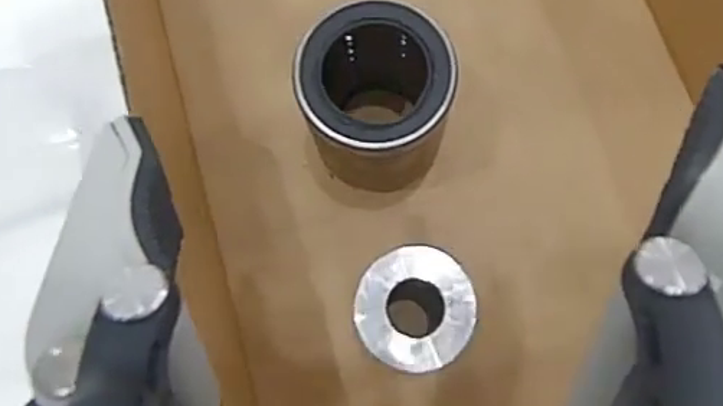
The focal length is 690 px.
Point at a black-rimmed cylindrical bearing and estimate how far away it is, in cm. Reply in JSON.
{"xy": [376, 72], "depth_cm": 25.1}
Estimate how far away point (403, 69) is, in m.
0.243
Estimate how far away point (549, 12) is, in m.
0.294
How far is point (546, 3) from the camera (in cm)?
29.5
